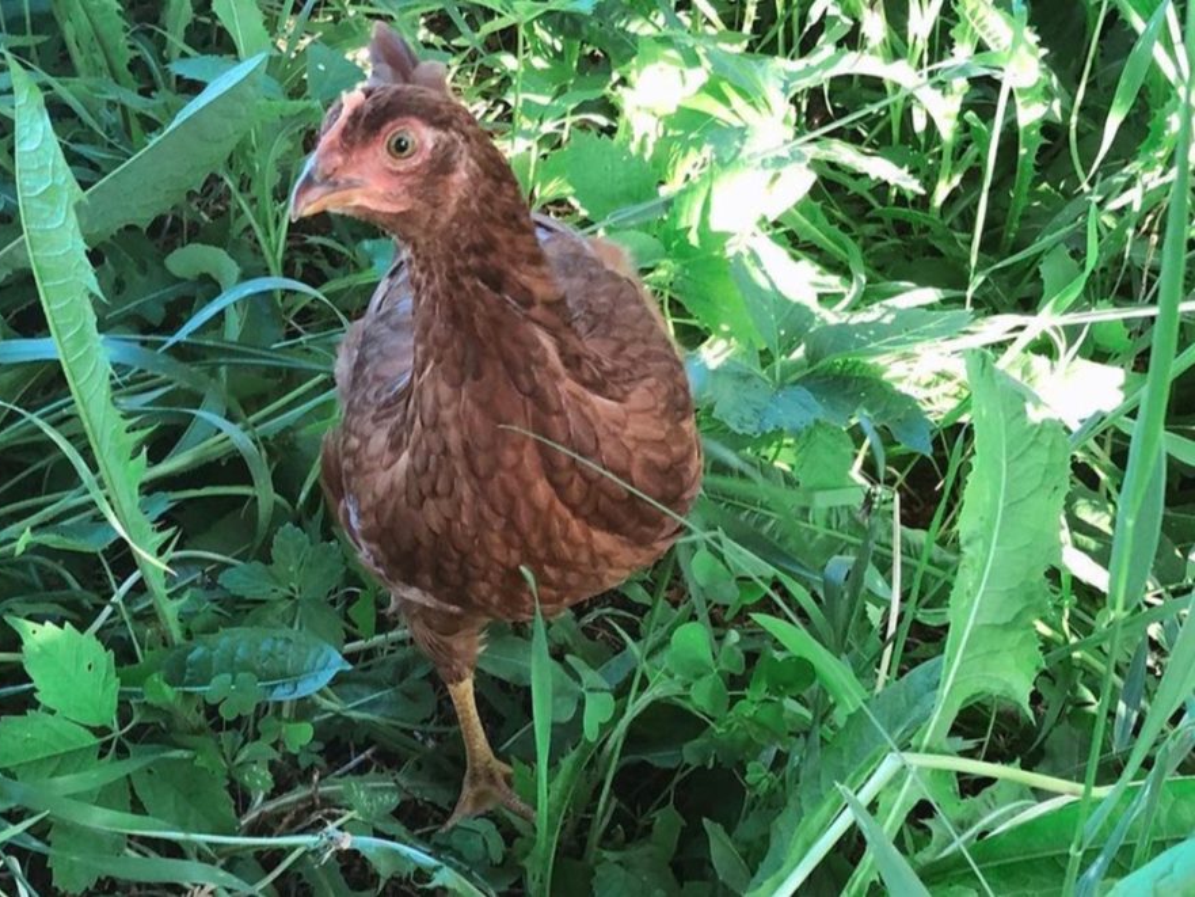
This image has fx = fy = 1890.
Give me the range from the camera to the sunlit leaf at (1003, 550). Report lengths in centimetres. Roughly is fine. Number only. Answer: 80
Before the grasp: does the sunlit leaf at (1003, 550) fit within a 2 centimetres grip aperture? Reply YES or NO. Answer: NO
